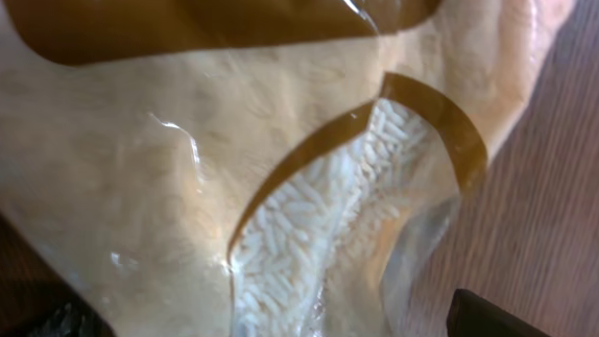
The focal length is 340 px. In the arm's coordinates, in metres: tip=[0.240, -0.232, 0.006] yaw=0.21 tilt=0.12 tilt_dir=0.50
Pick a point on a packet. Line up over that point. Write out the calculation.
Packet: pixel (226, 148)
Where the gripper would land: (274, 307)
Error right in the picture: about -0.010 m
Error up in the picture: about 0.052 m
Picture right, in the arm's axes = (cos(yaw), sin(yaw)) = (cos(0.21), sin(0.21)) = (0.978, 0.208)
Picture up, in the arm's axes = (-sin(yaw), cos(yaw)) = (-0.208, 0.978)
Move = error right * picture right + error up * picture up = -0.010 * (0.978, 0.208) + 0.052 * (-0.208, 0.978) = (-0.021, 0.049) m
New position = tip + move = (0.240, -0.232) + (-0.021, 0.049) = (0.219, -0.183) m
Length of the move = sqrt((-0.021)^2 + 0.049^2) = 0.053 m
Lined up before moving (within 0.02 m)? 0.053 >= 0.02, so no
